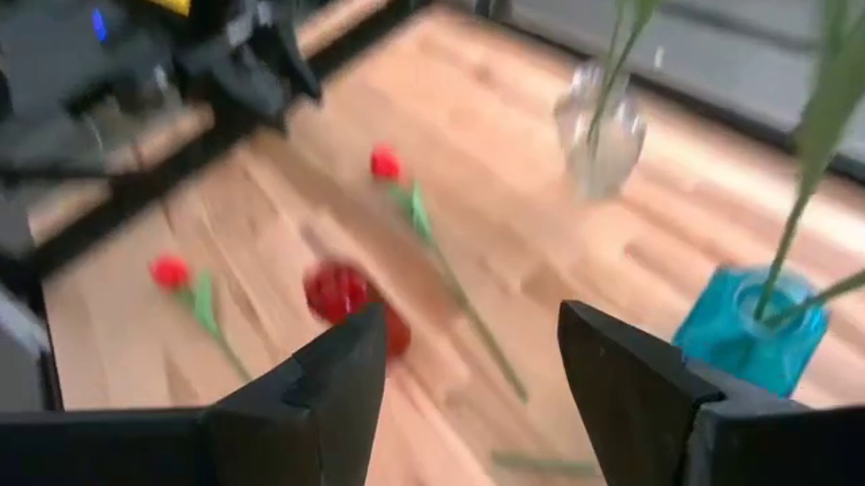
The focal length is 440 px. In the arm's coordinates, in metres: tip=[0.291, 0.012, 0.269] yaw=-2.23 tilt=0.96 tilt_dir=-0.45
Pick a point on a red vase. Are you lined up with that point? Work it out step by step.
Red vase: at (343, 297)
Where the gripper would land if lowered straight down: (556, 456)
Gap right in the image ≈ -0.136 m
Gap up in the image ≈ 0.098 m
Image right, in the arm's axes = (cos(yaw), sin(yaw)) = (cos(-2.23), sin(-2.23)) = (-0.612, -0.790)
Image up, in the arm's axes = (-sin(yaw), cos(yaw)) = (0.790, -0.612)
Move = gap right × image right + gap up × image up = -0.136 × (-0.612, -0.790) + 0.098 × (0.790, -0.612) = (0.161, 0.047) m
Goal = tip + move = (0.291, 0.012) + (0.161, 0.047) = (0.452, 0.059) m
Length of the move = √(0.161² + 0.047²) = 0.168 m
Lined up (within 0.02 m)? 0.168 ≥ 0.02, so no
